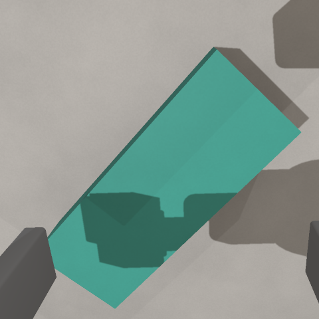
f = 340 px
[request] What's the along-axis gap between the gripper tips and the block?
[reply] 28 mm
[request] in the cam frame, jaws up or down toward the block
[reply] up
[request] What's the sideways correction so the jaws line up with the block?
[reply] 5 mm to the left
